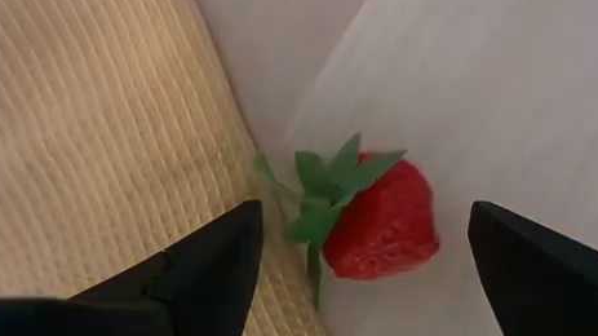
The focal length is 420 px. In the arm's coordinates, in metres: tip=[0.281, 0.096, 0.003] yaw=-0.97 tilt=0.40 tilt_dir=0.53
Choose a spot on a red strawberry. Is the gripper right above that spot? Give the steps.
Red strawberry: pixel (382, 222)
Where the gripper would land: (357, 221)
Offset right in the image ≈ 0.006 m
Offset up in the image ≈ 0.000 m
Image right, in the arm's axes = (cos(yaw), sin(yaw)) = (cos(-0.97), sin(-0.97)) = (0.565, -0.825)
Image up, in the arm's axes = (-sin(yaw), cos(yaw)) = (0.825, 0.565)
Move = offset right · image right + offset up · image up = 0.006 · (0.565, -0.825) + 0.000 · (0.825, 0.565) = (0.003, -0.005) m
Goal = tip + move = (0.281, 0.096) + (0.003, -0.005) = (0.284, 0.091) m
Length of the move = √(0.003² + (-0.005)²) = 0.006 m
Lined up (within 0.02 m)? 0.006 < 0.02, so yes
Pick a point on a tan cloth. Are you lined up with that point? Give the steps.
Tan cloth: pixel (44, 106)
Where the gripper would land: (357, 221)
Offset right in the image ≈ -0.082 m
Offset up in the image ≈ 0.031 m
Image right, in the arm's axes = (cos(yaw), sin(yaw)) = (cos(-0.97), sin(-0.97)) = (0.565, -0.825)
Image up, in the arm's axes = (-sin(yaw), cos(yaw)) = (0.825, 0.565)
Move = offset right · image right + offset up · image up = -0.082 · (0.565, -0.825) + 0.031 · (0.825, 0.565) = (-0.021, 0.085) m
Goal = tip + move = (0.281, 0.096) + (-0.021, 0.085) = (0.260, 0.181) m
Length of the move = √((-0.021)² + 0.085²) = 0.088 m
Lined up (within 0.02 m)? 0.088 ≥ 0.02, so no
